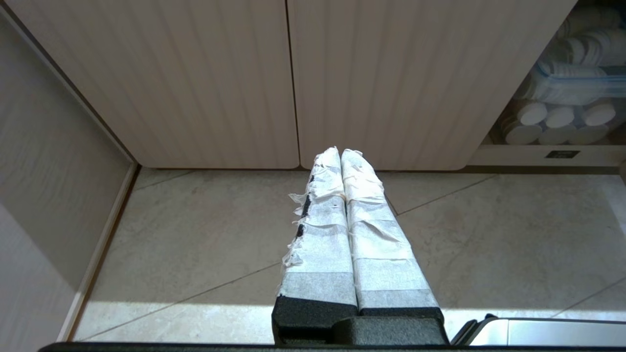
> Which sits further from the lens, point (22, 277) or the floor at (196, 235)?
The floor at (196, 235) is further away.
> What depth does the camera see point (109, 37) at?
Roughly 53.7 cm.
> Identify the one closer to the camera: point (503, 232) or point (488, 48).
I'd say point (488, 48).
